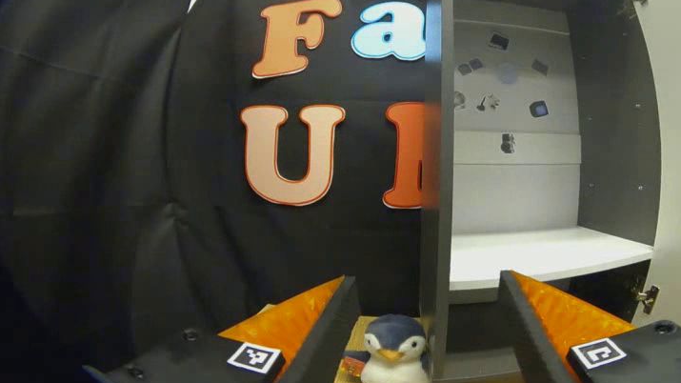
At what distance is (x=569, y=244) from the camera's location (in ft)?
1.356

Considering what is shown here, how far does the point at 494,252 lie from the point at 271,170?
0.629m

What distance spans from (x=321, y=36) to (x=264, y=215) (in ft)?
2.012

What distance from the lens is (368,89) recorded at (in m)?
0.779

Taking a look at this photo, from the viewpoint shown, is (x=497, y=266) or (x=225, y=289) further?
(x=225, y=289)

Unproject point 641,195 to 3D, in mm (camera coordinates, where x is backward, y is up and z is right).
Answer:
(-317, -37, 477)

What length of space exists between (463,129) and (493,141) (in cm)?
7.2

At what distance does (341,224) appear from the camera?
0.818 m

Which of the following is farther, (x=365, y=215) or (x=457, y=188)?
(x=365, y=215)

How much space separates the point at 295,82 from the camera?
32.29 inches

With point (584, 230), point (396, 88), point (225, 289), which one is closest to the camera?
point (584, 230)

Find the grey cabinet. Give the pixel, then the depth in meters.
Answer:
(440, 174), 0.323 meters

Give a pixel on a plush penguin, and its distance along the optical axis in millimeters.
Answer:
(396, 371), 422 millimeters

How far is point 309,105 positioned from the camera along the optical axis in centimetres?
81.6

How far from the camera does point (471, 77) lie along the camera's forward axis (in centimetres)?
56.3

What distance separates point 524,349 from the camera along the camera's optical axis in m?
0.089

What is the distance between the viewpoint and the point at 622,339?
0.184 feet

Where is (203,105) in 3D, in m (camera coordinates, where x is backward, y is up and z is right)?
(-0.877, 0.281, -0.455)

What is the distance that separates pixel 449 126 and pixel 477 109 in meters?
0.334
